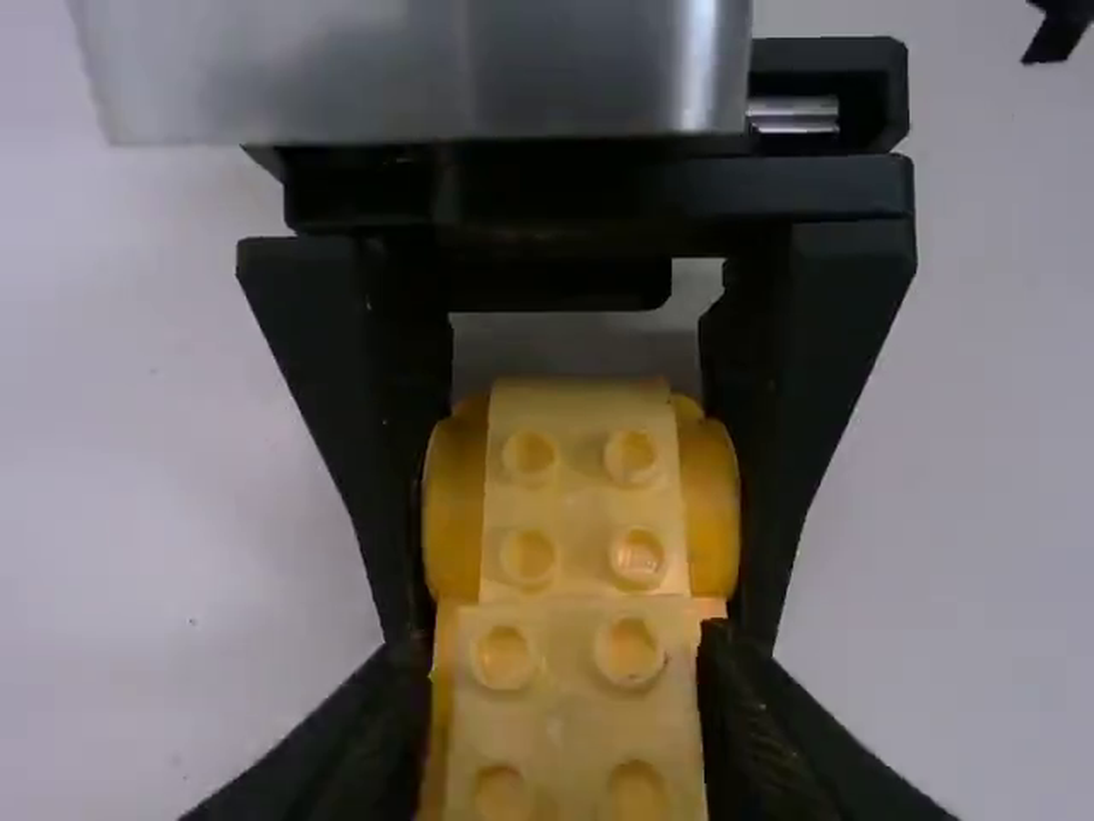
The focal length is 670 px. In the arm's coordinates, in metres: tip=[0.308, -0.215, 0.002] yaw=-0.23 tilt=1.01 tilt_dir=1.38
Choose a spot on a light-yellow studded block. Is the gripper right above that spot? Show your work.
Light-yellow studded block: at (575, 717)
Where the gripper would land: (564, 659)
Error right in the picture ≈ 0.002 m
Error up in the picture ≈ -0.009 m
Picture right, in the arm's axes = (cos(yaw), sin(yaw)) = (cos(-0.23), sin(-0.23)) = (0.974, -0.228)
Picture up, in the arm's axes = (-sin(yaw), cos(yaw)) = (0.228, 0.974)
Move = error right × picture right + error up × picture up = 0.002 × (0.974, -0.228) + (-0.009) × (0.228, 0.974) = (0.000, -0.009) m
Target = tip + move = (0.308, -0.215) + (0.000, -0.009) = (0.308, -0.224) m
Distance to move = √(0.000² + (-0.009)²) = 0.009 m
Lined up (within 0.02 m)? 0.009 < 0.02, so yes
